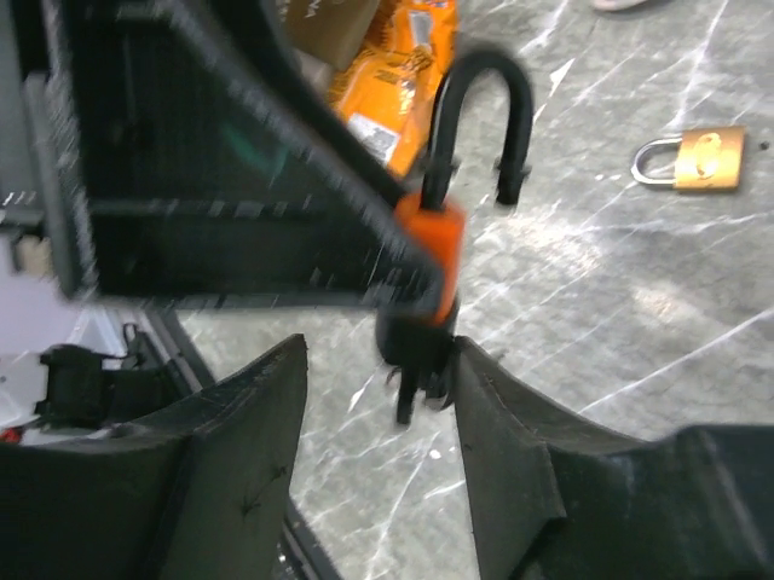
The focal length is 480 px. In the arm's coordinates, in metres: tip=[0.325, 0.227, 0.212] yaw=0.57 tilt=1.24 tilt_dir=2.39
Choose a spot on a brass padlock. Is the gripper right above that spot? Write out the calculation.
Brass padlock: pixel (708, 163)
Where the gripper would land: (378, 346)
Gap right in the picture: about 0.093 m
Gap up in the picture: about 0.121 m
Picture right, in the arm's axes = (cos(yaw), sin(yaw)) = (cos(0.57), sin(0.57)) = (0.842, 0.540)
Picture up, in the arm's axes = (-sin(yaw), cos(yaw)) = (-0.540, 0.842)
Move = gap right * picture right + gap up * picture up = 0.093 * (0.842, 0.540) + 0.121 * (-0.540, 0.842) = (0.013, 0.152) m
New position = tip + move = (0.325, 0.227) + (0.013, 0.152) = (0.338, 0.379) m
Length of the move = sqrt(0.013^2 + 0.152^2) = 0.153 m
Lined up (within 0.02 m)? 0.153 >= 0.02, so no
